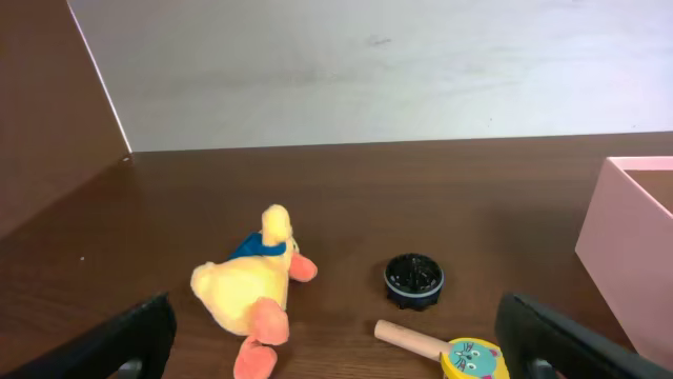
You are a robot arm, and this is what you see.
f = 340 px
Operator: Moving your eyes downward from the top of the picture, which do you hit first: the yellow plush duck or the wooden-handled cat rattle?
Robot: The yellow plush duck
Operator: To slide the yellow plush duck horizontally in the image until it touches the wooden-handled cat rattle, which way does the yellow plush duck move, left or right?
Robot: Right
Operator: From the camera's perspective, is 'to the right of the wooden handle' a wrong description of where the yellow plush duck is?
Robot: Yes
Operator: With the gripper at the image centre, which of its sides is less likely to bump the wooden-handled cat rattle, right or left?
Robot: Left
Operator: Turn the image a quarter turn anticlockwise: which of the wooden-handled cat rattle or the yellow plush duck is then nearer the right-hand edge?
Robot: The wooden-handled cat rattle
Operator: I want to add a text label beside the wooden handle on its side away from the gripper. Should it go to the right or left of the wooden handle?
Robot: Right
